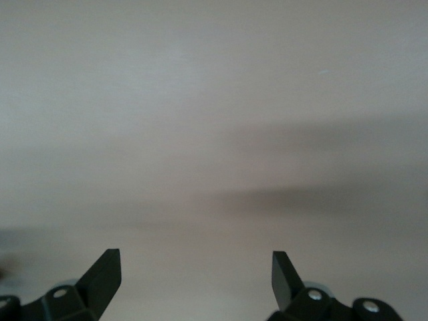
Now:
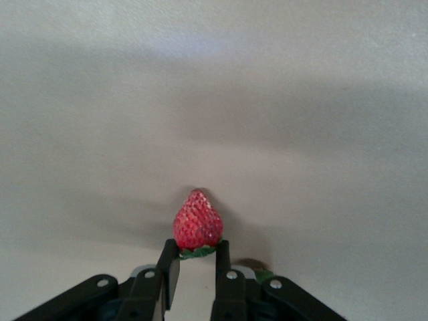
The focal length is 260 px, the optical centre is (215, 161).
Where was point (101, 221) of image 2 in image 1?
[383, 212]
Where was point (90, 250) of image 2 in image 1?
[374, 233]
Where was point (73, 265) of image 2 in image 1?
[362, 246]
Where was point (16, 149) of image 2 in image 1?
[336, 181]
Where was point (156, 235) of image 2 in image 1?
[418, 214]
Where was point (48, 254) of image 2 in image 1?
[346, 242]
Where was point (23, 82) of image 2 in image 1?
[346, 146]
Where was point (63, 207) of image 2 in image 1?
[360, 209]
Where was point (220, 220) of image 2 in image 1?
out of view
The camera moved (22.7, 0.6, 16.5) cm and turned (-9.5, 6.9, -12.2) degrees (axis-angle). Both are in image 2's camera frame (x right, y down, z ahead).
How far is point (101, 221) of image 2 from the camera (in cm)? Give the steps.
In image 1: (383, 212)
Lens distortion: small
Without the rotation = (383, 212) rotated by (9.5, -6.9, 12.2) degrees = (329, 195)
Parallax in x = 329 - 101 = 228 px
Pixels from centre = 329 - 215 = 114 px
Depth = (focal length × move right - pixels from centre × move ahead) / parallax = (260 × 22.7 - 114 × 16.5) / 228 = (5902 - 1881) / 228 = 4021 / 228 = 17.6 cm
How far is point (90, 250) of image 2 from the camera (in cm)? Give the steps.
In image 1: (374, 233)
Lens distortion: small
Without the rotation = (374, 233) rotated by (9.5, -6.9, 12.2) degrees = (317, 211)
Parallax in x = 317 - 90 = 227 px
Pixels from centre = 317 - 215 = 102 px
Depth = (focal length × move right - pixels from centre × move ahead) / parallax = (260 × 22.7 - 102 × 16.5) / 227 = (5902 - 1683) / 227 = 4219 / 227 = 18.6 cm
